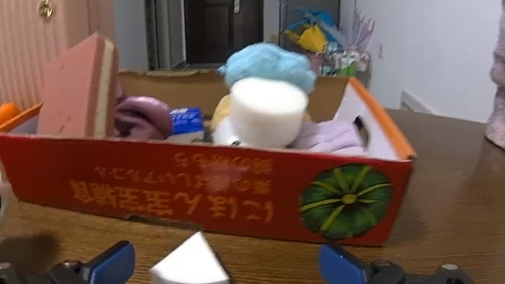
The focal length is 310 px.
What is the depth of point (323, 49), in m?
2.085
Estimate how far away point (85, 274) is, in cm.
9.1
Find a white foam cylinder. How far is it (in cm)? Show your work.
Position in the image: (268, 110)
Endpoints: (229, 109), (302, 118)
Size in pixels = √((302 - 229)² + (118 - 109)²) = 74 px
Real size ≈ 5.6 cm
Depth = focal length × real size / size in pixels = 310 × 5.6 / 74 = 23.5 cm
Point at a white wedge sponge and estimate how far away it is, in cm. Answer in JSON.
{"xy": [189, 276], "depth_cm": 15.9}
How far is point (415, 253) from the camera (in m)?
0.192
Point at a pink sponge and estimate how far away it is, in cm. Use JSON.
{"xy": [79, 92], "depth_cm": 21.1}
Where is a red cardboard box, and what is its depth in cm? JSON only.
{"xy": [280, 195], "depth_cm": 18.9}
